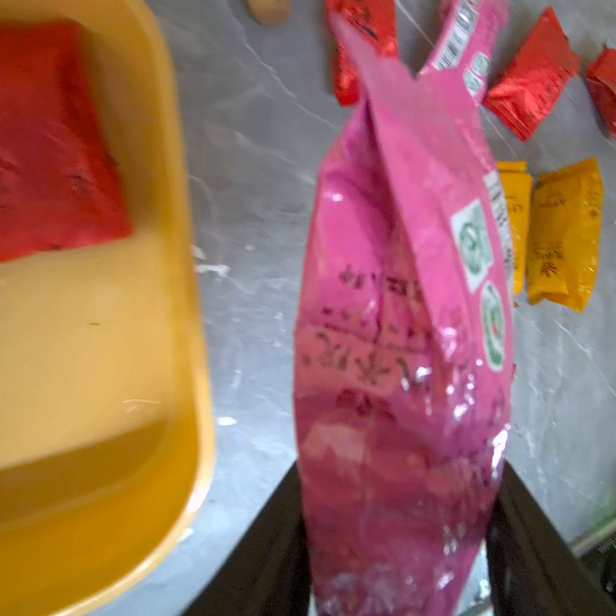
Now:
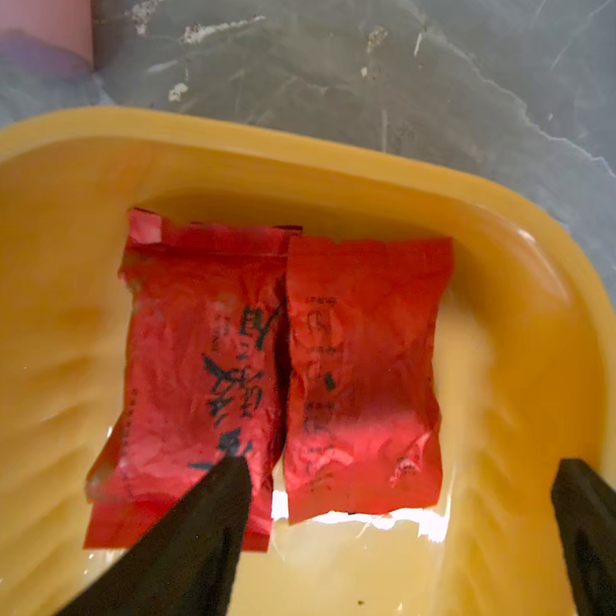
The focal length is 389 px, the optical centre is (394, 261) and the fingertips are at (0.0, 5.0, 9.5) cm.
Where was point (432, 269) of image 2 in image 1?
[58, 37]
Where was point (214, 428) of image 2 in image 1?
out of view
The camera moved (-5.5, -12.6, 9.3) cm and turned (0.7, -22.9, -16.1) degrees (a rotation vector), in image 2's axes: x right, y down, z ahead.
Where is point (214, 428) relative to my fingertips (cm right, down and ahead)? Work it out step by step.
In image 1: out of view, so can't triangulate
Depth ≈ 11.4 cm
Right of the camera ≈ -5.3 cm
Down from the camera ≈ 4.6 cm
Offset = (right, down, depth) − fingertips = (-5.3, 4.6, 11.4) − (0.0, 5.0, 9.5) = (-5.3, -0.4, 1.9) cm
Between the fingers? no
